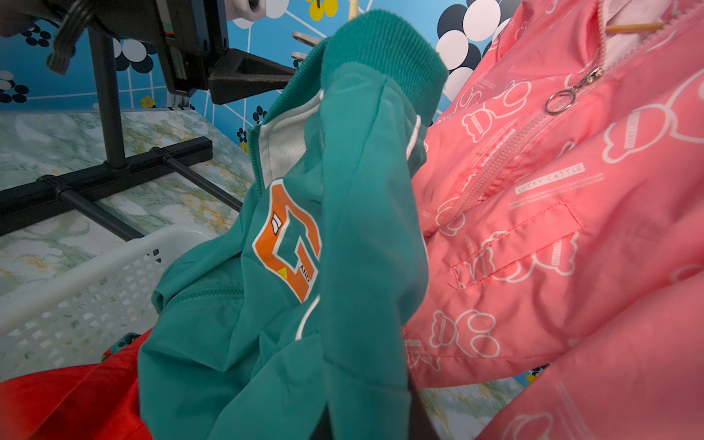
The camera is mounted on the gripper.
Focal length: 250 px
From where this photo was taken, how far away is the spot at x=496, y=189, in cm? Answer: 24.7 centimetres
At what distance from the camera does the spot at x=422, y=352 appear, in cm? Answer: 25.1 centimetres
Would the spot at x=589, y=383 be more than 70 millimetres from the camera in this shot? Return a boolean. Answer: true
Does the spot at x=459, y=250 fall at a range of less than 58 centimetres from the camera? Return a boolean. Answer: true
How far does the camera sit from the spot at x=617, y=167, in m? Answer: 0.152 metres
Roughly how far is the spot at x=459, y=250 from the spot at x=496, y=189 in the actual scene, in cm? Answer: 7.1 centimetres
